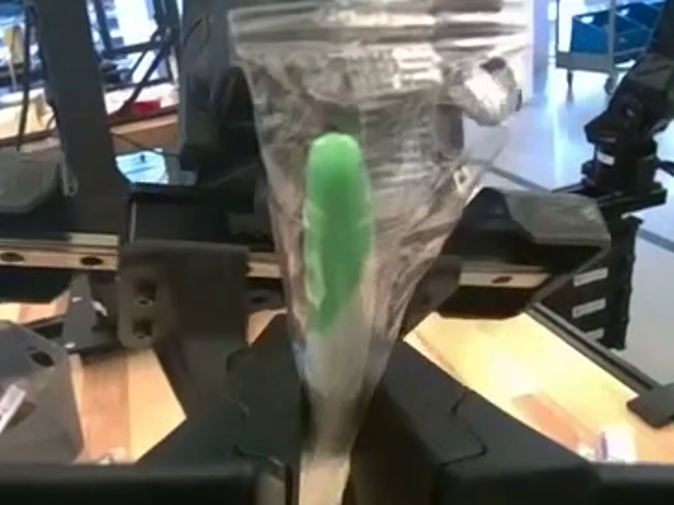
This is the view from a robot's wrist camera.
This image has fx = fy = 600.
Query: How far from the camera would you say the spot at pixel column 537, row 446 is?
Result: 6.4 cm
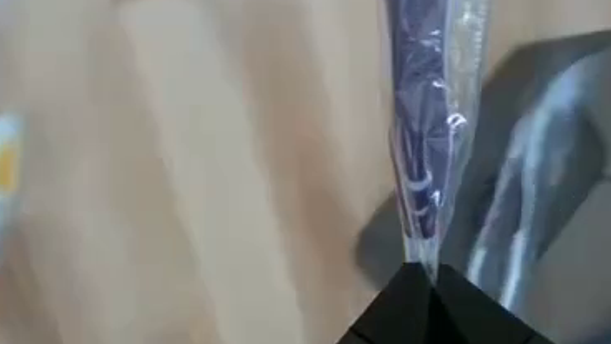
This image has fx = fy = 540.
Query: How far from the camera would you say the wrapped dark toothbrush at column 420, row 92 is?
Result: 10.8 cm
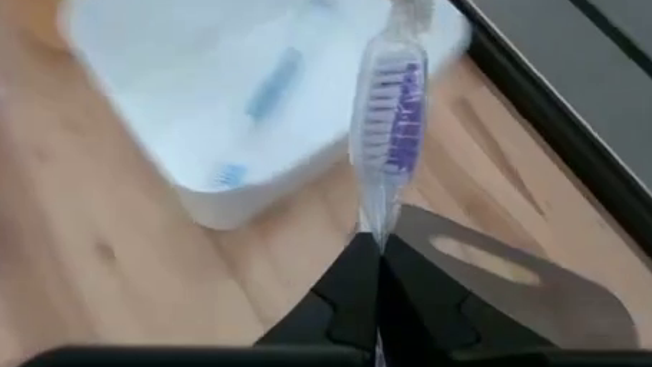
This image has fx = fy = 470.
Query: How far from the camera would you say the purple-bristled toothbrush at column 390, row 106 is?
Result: 10.4 cm
